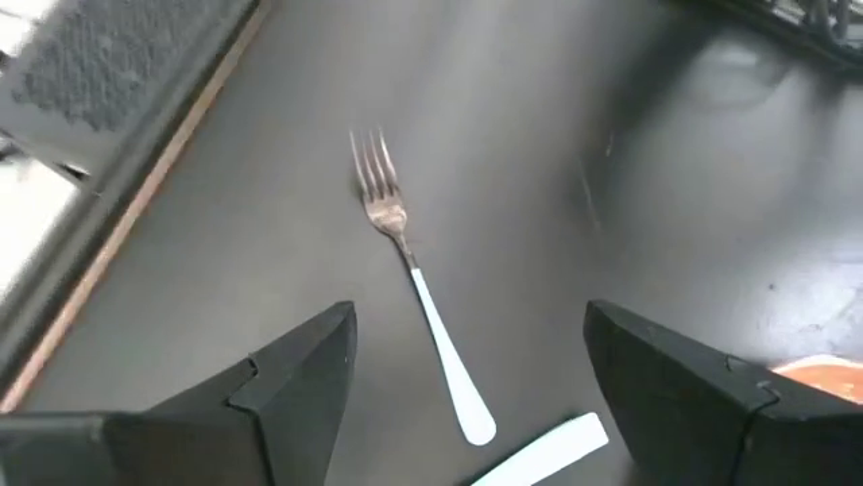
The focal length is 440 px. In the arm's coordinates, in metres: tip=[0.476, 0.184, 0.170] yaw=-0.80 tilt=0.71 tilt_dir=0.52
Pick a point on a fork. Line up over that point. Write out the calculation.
Fork: pixel (375, 170)
Spot straight below the gripper: (402, 364)
Offset right in the picture ~ -0.020 m
Offset up in the picture ~ 0.110 m
Picture right, in the arm's axes = (cos(yaw), sin(yaw)) = (cos(-0.80), sin(-0.80)) = (0.697, -0.717)
Picture up, in the arm's axes = (-sin(yaw), cos(yaw)) = (0.717, 0.697)
Move = offset right * picture right + offset up * picture up = -0.020 * (0.697, -0.717) + 0.110 * (0.717, 0.697) = (0.065, 0.091) m
New position = tip + move = (0.476, 0.184) + (0.065, 0.091) = (0.541, 0.275) m
Distance to move = sqrt(0.065**2 + 0.091**2) = 0.112 m
Lined up before moving (within 0.02 m)? 0.112 >= 0.02, so no
